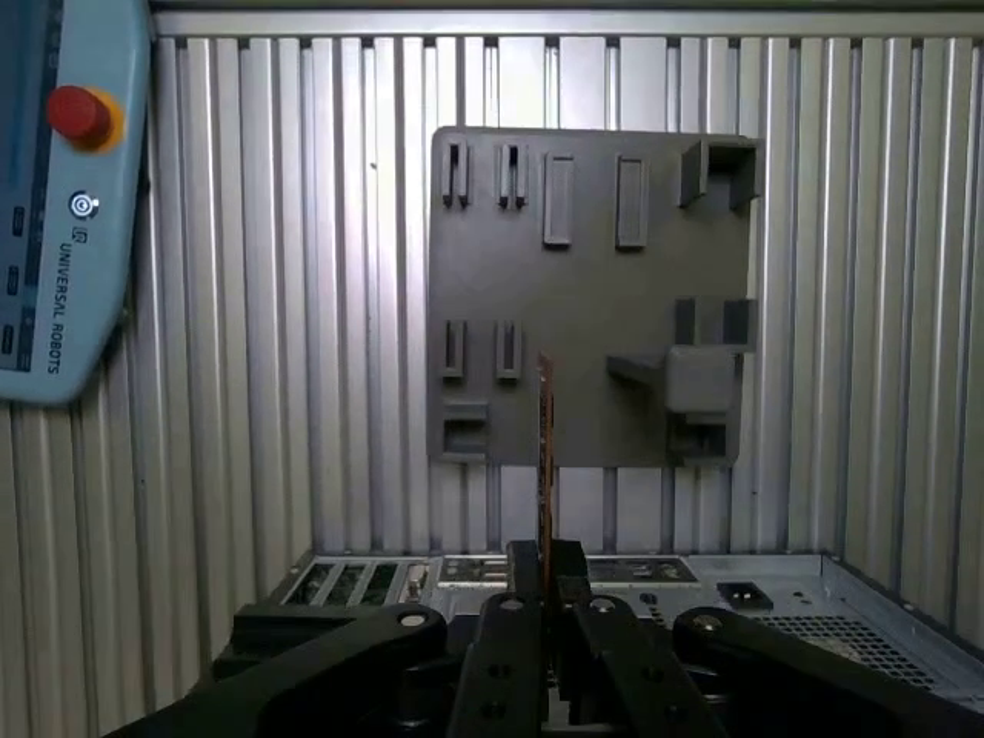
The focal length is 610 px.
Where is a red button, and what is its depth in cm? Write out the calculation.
Pixel: (77, 114)
Edge pixels: (63, 136), (94, 96)
Size in pixels = √((94 − 63)² + (136 − 96)²) = 51 px
Actual size ≈ 2.9 cm
Depth = focal length × actual size ÷ size in pixels = 610 × 2.9 ÷ 51 = 34.7 cm
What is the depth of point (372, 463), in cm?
40.6
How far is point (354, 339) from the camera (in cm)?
39.9
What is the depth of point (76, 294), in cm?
36.3
